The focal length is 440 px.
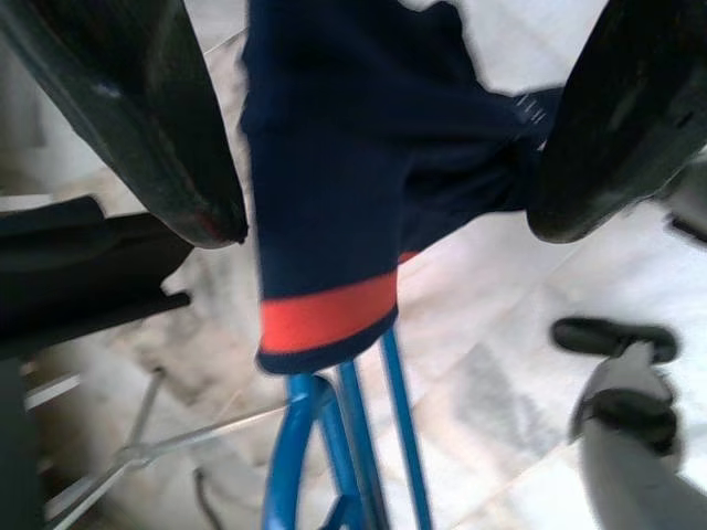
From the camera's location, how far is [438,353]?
0.886m

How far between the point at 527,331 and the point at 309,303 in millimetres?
749

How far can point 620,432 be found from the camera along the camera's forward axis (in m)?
0.390

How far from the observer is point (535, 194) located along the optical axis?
0.098m

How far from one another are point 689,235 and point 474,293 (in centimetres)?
45.7

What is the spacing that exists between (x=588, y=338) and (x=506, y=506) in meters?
0.400

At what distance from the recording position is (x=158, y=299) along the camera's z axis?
89.7 cm

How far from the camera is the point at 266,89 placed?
0.330 ft

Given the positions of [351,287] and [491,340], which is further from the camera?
[491,340]

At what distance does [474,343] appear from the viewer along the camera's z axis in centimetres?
84.4

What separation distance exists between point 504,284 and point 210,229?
766 mm

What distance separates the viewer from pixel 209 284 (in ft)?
3.416

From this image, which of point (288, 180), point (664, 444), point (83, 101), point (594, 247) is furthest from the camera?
point (594, 247)

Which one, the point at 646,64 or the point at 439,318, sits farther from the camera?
the point at 439,318

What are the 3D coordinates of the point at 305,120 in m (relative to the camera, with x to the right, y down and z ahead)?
(-0.011, -0.035, 0.101)

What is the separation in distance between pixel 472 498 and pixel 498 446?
153 millimetres

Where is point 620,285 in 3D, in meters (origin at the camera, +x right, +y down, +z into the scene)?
(0.435, 0.018, 0.707)

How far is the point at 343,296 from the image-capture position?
0.113 m

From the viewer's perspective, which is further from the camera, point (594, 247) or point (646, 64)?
point (594, 247)

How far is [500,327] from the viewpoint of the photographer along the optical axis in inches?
31.64

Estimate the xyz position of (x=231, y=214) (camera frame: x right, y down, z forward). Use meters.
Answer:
(-0.026, -0.013, 0.094)

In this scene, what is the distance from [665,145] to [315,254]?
2.80 inches

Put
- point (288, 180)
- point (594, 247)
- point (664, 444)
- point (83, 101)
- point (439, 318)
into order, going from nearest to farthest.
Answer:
point (83, 101) < point (288, 180) < point (664, 444) < point (594, 247) < point (439, 318)
